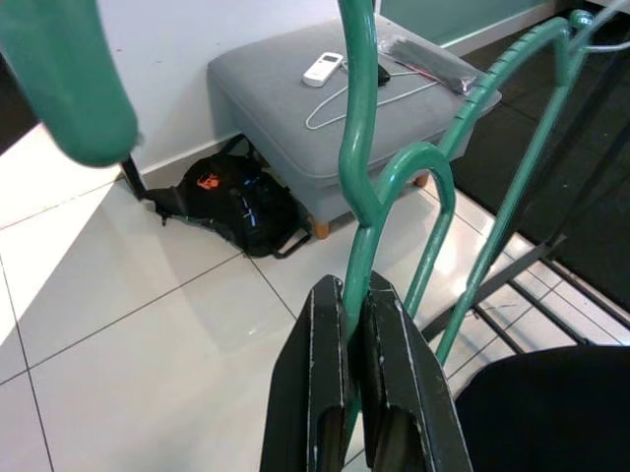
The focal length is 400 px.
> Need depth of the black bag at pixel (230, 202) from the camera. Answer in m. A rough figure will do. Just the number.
1.02
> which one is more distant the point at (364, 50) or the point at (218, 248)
point at (218, 248)
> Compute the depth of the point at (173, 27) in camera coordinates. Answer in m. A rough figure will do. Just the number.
0.86
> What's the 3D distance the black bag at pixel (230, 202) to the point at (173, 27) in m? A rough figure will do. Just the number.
0.41
